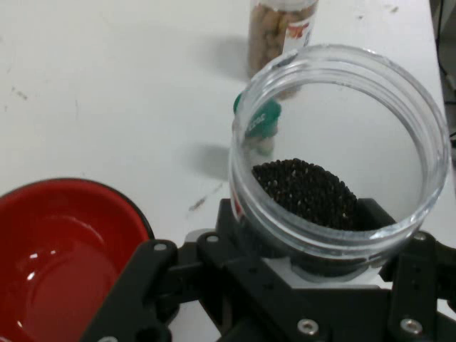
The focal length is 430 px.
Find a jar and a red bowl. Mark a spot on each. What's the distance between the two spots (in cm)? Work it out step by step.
Jar: pixel (281, 23), depth ≈ 39.3 cm
Red bowl: pixel (72, 233), depth ≈ 36.9 cm
Difference in the image plane ≈ 26.0 cm
Depth difference = 39.3 - 36.9 = 2.4 cm
Distance = sqrt(difference in the image plane^2 + depth difference^2) = sqrt(26.0^2 + 2.4^2) = 26.1 cm
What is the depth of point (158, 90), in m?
0.468
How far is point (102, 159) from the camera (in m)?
0.427
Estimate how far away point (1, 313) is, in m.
0.333
